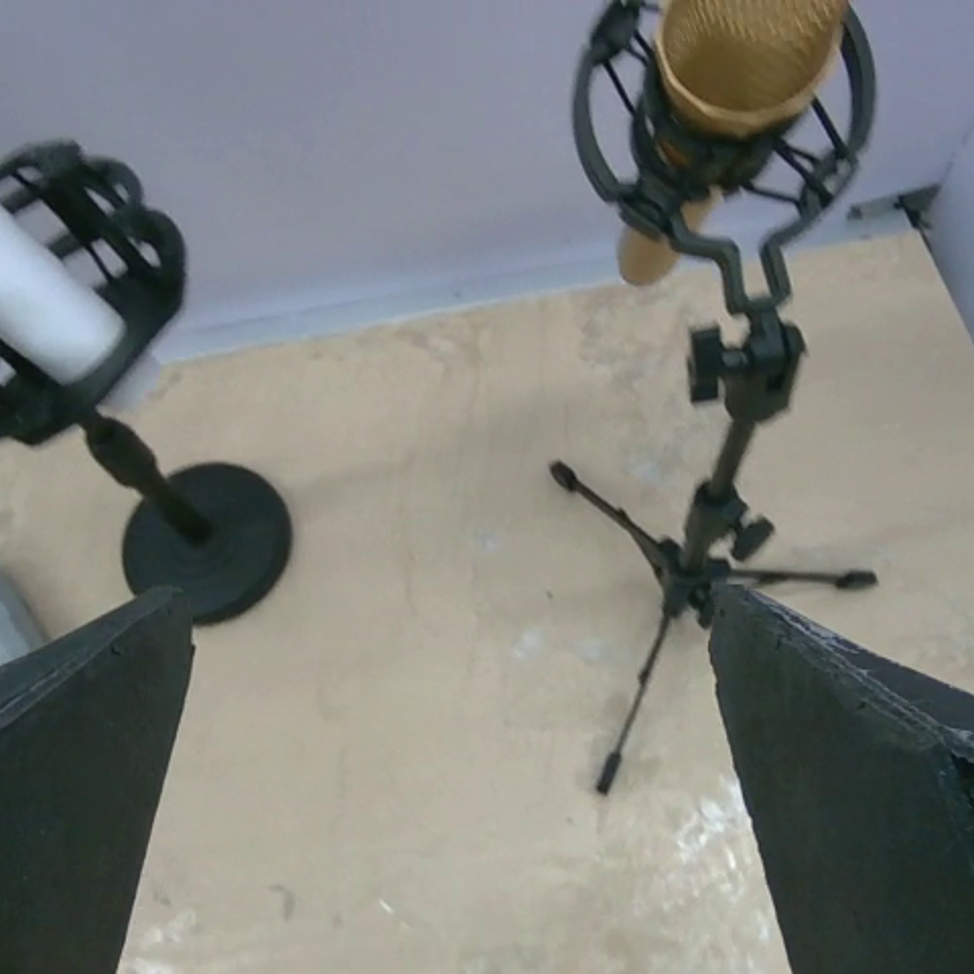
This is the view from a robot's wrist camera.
To find the tripod stand located at 755,366 in a copy of this photo rotated 180 degrees, should you look on the left or right?
left
From the middle of the image, which direction, right or left, should a sideways sweep go so that it reaches the border having never met the tripod stand located at 755,366?
left
